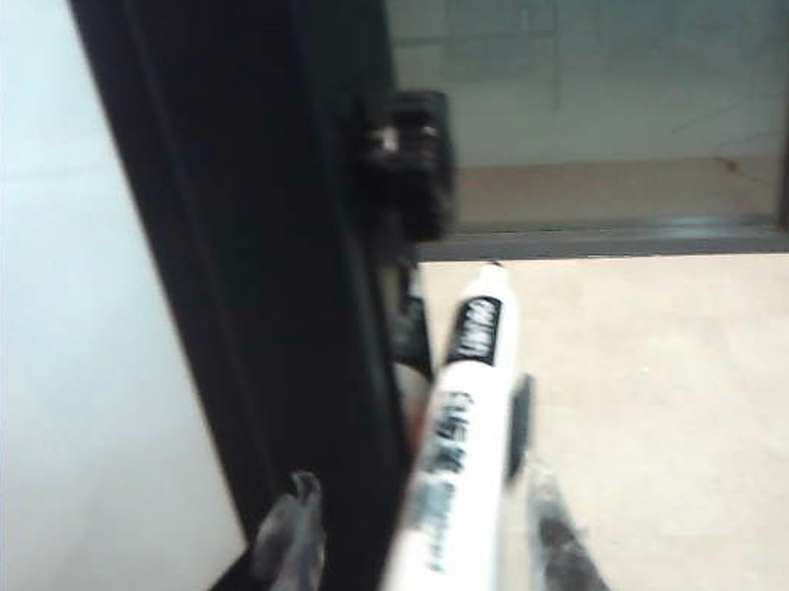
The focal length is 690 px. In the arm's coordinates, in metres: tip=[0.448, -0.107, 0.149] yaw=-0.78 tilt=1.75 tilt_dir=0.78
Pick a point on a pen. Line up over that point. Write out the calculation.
Pen: at (457, 448)
Spot straight below the gripper: (423, 502)
Gap right in the picture ≈ 0.004 m
Gap up in the picture ≈ 0.011 m
Picture right, in the arm's axes = (cos(yaw), sin(yaw)) = (cos(-0.78), sin(-0.78)) = (0.711, -0.703)
Picture up, in the arm's axes = (-sin(yaw), cos(yaw)) = (0.703, 0.711)
Move = gap right · picture right + gap up · picture up = 0.004 · (0.711, -0.703) + 0.011 · (0.703, 0.711) = (0.011, 0.005) m
Target = tip + move = (0.448, -0.107) + (0.011, 0.005) = (0.459, -0.102) m
Length of the move = √(0.011² + 0.005²) = 0.012 m
Lined up already (within 0.02 m)? 0.012 < 0.02, so yes
